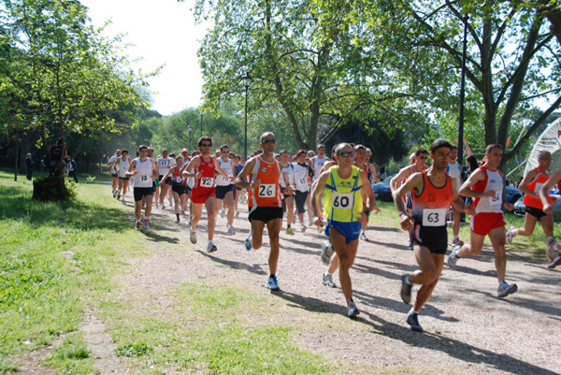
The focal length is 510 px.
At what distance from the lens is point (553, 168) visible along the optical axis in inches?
1341

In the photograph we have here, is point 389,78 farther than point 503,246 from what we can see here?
Yes

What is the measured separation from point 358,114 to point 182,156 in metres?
15.8

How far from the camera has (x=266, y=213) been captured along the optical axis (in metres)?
7.27

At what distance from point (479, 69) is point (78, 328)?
17.5 m

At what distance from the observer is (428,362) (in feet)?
14.4

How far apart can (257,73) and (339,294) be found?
2103cm

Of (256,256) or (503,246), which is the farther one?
(256,256)

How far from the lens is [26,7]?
16.2 metres

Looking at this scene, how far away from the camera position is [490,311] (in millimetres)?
6320

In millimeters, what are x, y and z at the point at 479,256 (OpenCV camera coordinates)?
(4367, 1521, 11156)

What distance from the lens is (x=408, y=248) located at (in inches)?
462

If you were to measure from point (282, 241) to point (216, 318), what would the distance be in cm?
708

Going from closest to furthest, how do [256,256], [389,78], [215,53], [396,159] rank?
[256,256], [389,78], [215,53], [396,159]

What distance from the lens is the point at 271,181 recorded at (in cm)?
738

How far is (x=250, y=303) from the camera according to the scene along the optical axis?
19.8 feet

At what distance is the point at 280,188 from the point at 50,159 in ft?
42.5

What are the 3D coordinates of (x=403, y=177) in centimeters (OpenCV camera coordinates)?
(262, -22, 1081)

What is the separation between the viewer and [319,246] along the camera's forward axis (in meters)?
11.6

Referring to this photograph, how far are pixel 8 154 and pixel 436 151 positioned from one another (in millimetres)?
61685

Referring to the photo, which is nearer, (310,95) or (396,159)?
(310,95)

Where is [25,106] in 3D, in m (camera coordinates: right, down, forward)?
(-10.02, -3.20, 19.95)

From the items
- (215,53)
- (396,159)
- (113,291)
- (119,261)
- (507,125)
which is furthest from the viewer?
(396,159)
